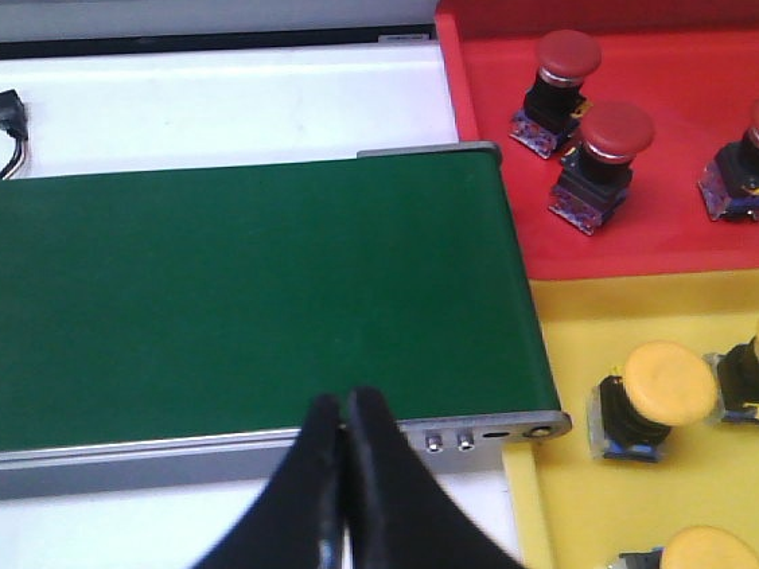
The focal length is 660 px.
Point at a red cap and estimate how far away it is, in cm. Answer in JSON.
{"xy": [568, 53], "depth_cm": 38.9}
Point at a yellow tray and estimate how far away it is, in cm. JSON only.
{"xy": [583, 510], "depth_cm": 32.5}
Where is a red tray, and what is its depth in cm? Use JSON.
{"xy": [688, 46], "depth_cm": 49.7}
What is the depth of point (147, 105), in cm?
48.1
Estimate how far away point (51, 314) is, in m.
0.313
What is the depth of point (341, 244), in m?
0.332
